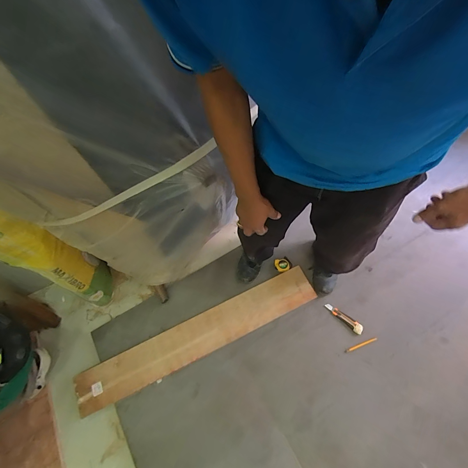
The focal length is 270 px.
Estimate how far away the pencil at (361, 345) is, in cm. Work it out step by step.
Edges: (344, 352), (377, 338)
True span across the line of sight: about 15.5 cm
Span in the image = sqrt((377 - 344)^2 + (352 - 338)^2) = 36 px
Depth = focal length * true span / span in the image = 270 * 15.5 / 36 = 116.2 cm
